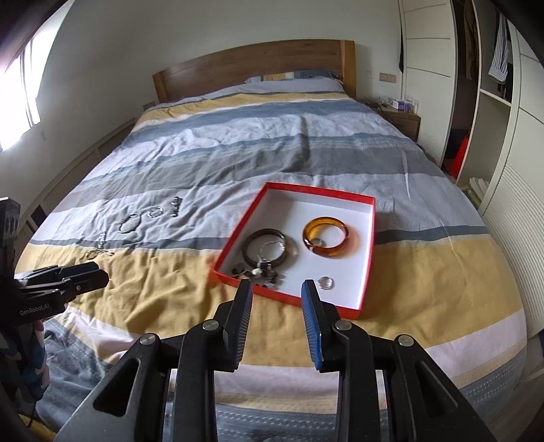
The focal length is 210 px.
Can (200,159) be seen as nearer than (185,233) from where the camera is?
No

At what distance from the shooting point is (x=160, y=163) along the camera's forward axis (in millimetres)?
653

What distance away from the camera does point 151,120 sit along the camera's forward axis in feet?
4.008

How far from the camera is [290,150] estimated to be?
0.554 m

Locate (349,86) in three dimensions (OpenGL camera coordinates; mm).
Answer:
(611, 1224, -1386)

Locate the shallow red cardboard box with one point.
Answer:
[370, 238]

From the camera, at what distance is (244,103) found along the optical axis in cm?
118.4

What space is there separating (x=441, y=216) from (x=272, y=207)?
1.114ft

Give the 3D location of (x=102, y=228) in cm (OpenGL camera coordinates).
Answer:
(-47.7, 1.0, -43.0)

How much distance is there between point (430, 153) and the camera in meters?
1.205

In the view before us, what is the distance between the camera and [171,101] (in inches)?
59.36

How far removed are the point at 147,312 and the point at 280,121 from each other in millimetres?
815

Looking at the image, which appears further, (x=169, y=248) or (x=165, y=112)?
(x=165, y=112)

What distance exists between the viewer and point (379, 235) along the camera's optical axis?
31.4 centimetres

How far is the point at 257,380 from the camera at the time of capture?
192 mm

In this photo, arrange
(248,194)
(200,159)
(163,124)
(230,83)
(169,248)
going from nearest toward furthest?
(169,248) < (248,194) < (200,159) < (163,124) < (230,83)

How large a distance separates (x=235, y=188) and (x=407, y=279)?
0.380 m

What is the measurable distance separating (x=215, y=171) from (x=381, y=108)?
1499 mm
